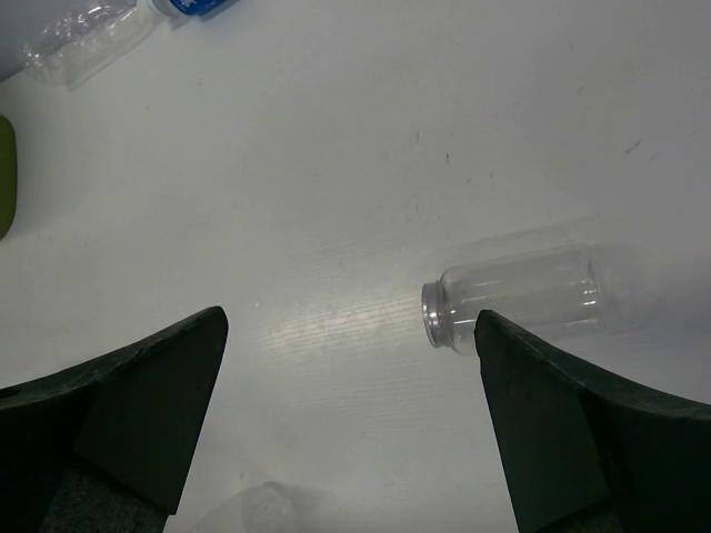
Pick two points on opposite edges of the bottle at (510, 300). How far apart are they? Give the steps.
Physical span ≈ 14.6 cm
Endpoints: (424, 318), (600, 282)
Span in the image = √((600 − 424)² + (318 − 282)²) = 180 px
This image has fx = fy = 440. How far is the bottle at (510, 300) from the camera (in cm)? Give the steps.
Depth = focal length × physical span ÷ span in the image = 440 × 14.6 ÷ 180 = 35.7 cm
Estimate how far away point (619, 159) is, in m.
0.34
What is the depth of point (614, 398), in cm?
7.4
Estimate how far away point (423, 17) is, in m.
0.41
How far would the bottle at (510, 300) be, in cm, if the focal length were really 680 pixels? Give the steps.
Depth = focal length × physical span ÷ span in the image = 680 × 14.6 ÷ 180 = 55.2 cm
